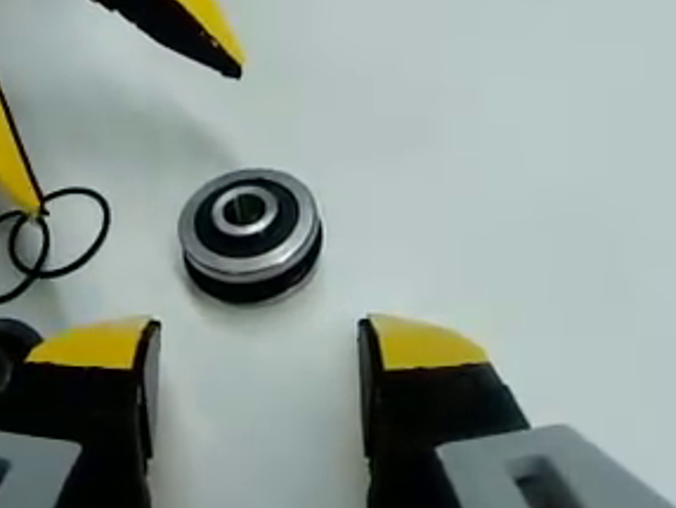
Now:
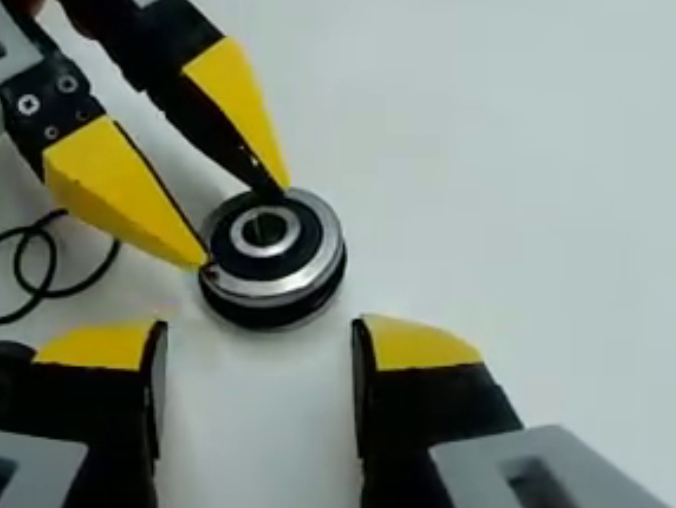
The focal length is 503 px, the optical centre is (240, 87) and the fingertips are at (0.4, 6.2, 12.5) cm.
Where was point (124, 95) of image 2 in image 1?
[103, 72]
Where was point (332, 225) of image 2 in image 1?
[307, 204]
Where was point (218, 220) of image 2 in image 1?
[200, 201]
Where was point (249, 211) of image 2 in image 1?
[229, 192]
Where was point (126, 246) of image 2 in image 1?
[115, 226]
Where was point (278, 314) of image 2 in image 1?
[258, 289]
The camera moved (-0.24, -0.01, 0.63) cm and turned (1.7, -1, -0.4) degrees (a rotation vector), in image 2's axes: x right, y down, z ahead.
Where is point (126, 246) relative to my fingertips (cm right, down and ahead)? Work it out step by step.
Match in image 1: (115, 226)
Lens distortion: small
Corrected for the turn = (115, 226) rotated by (-1.7, 1, 0.4) degrees = (122, 241)
Disparity in y = 241 - 246 = -5 px, too small to triangulate
Estimated depth ≈ 16.4 cm
Right of the camera ≈ -3.9 cm
Down from the camera ≈ 5.5 cm
From the fingertips = (right, down, depth) - fingertips = (-3.9, 5.5, 16.4) - (0.4, 6.2, 12.5) = (-4.3, -0.7, 3.9) cm
Between the fingers? no
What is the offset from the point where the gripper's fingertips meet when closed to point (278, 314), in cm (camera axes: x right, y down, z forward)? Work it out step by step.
Match in image 1: (258, 289)
Lens distortion: too large to triangulate
Estimated depth ≈ 12.3 cm
Right of the camera ≈ 1.0 cm
Down from the camera ≈ 6.0 cm
From the fingertips = (right, down, depth) - fingertips = (1.0, 6.0, 12.3) - (0.4, 6.2, 12.5) = (0.6, -0.2, -0.2) cm
Between the fingers? yes
